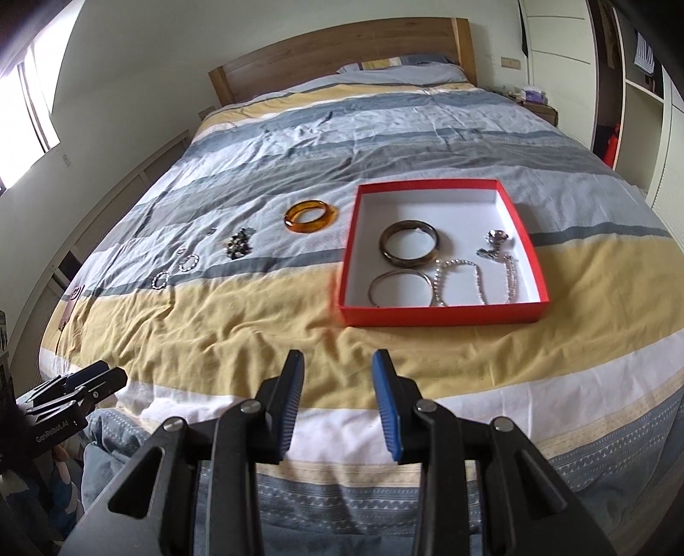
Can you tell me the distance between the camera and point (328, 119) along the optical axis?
82.9 cm

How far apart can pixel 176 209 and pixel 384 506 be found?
29.73 inches

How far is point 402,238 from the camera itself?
1.063ft

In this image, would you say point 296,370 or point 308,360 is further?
point 308,360

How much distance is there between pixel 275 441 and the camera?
6.6cm

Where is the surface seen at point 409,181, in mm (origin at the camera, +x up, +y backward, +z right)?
(149, -338, 100)

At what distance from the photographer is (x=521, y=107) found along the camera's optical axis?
0.654 meters

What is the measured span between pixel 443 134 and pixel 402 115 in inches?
9.63

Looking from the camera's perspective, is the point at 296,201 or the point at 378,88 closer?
the point at 296,201

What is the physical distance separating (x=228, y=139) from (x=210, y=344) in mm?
1160

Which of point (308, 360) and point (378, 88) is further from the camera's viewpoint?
point (378, 88)

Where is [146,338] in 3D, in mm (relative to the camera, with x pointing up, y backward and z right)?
(-75, -313, -287)

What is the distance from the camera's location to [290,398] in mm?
86

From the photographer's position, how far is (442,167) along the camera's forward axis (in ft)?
1.346

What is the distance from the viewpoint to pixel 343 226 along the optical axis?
1.208ft

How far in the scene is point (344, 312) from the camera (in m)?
0.244

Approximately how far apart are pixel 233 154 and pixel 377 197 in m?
0.710
